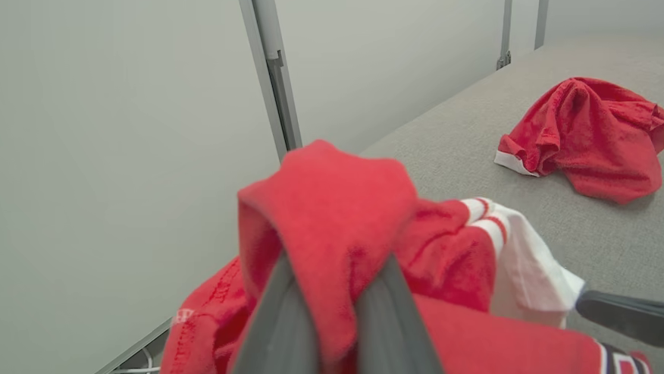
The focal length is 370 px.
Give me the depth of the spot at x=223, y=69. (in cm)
68.0
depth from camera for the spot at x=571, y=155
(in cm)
43.6
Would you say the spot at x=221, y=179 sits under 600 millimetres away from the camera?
no
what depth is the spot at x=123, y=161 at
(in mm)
610
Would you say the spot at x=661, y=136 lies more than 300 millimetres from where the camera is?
yes
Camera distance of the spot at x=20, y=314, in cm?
57.4
